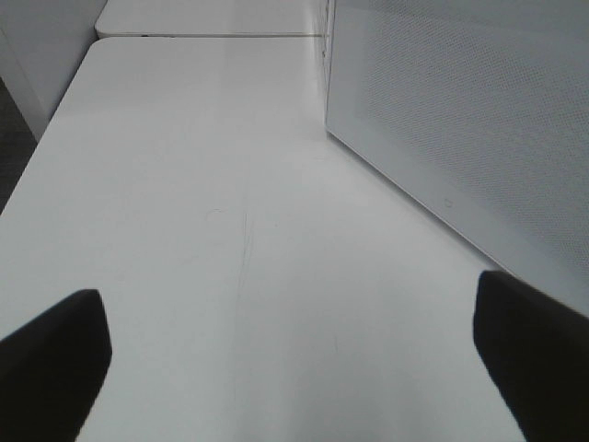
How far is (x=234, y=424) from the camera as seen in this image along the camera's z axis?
0.337 m

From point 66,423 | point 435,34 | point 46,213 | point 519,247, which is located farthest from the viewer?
point 46,213

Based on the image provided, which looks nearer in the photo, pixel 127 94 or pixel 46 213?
pixel 46 213

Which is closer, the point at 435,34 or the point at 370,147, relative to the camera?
the point at 435,34

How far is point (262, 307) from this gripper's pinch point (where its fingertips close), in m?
0.287

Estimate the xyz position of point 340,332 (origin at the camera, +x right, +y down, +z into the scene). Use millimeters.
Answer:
(41, 111, 384)

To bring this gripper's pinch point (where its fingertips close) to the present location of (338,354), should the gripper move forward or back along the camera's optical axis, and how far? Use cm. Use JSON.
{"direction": "forward", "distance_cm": 25.2}

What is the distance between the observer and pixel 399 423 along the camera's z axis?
1.108 feet

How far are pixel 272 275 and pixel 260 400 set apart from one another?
0.362ft

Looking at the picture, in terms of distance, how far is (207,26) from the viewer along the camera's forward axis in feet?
2.364

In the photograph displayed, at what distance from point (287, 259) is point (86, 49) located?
1.577ft

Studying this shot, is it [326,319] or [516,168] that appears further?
[326,319]

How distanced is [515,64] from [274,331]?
0.274 meters

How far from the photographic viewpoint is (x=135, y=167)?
51.7 centimetres

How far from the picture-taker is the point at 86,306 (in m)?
0.109

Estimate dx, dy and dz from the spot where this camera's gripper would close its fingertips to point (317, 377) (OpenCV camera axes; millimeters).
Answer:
(20, 107, 239)

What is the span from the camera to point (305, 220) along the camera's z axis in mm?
465

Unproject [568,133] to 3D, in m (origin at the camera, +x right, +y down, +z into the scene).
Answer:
(0.185, -0.046, 0.308)

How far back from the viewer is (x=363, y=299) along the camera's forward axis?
40.5 cm

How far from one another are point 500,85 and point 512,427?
0.822 ft

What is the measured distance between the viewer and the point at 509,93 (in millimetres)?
330

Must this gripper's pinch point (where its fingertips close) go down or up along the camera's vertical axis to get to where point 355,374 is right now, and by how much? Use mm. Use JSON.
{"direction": "down", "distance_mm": 105}

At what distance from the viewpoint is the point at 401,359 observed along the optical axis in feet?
1.212

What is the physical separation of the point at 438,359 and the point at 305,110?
1.115ft

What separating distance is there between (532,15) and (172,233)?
0.351 m

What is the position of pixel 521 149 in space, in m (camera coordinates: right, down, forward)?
(0.171, -0.038, 0.343)

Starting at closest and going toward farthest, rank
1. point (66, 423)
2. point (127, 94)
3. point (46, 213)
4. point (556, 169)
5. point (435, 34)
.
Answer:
point (66, 423) → point (556, 169) → point (435, 34) → point (46, 213) → point (127, 94)
